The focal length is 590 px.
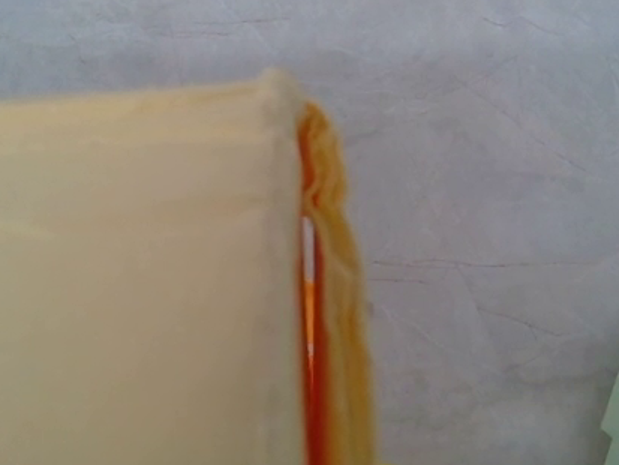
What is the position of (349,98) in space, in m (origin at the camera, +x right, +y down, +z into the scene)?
(0.017, -0.055, 0.248)

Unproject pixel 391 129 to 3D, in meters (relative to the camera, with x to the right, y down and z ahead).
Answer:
(0.033, -0.041, 0.237)

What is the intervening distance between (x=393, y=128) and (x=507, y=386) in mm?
108

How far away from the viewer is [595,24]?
235 mm

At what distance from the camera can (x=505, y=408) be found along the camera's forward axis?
186 mm

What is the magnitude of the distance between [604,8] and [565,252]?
10.6cm

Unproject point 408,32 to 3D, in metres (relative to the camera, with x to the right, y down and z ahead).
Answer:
(0.042, -0.085, 0.255)

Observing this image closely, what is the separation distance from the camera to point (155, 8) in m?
0.298

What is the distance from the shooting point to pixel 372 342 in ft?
0.669

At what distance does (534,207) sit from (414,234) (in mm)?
43

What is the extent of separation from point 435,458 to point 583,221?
0.096 meters

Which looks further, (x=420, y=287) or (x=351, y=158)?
(x=351, y=158)

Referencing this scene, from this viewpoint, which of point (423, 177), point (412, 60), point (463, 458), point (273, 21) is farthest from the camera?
point (273, 21)

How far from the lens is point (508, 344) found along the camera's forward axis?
19.3 centimetres

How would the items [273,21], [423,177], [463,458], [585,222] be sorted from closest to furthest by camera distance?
1. [463,458]
2. [585,222]
3. [423,177]
4. [273,21]

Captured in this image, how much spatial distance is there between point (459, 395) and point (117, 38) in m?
0.233

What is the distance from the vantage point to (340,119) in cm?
24.5

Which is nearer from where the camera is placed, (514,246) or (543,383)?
(543,383)

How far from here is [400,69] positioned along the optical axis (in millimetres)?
248

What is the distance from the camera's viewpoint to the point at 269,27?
27.4 centimetres

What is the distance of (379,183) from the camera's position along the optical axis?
0.750ft

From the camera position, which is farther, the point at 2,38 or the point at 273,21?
the point at 2,38

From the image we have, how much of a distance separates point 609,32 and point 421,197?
0.324 feet
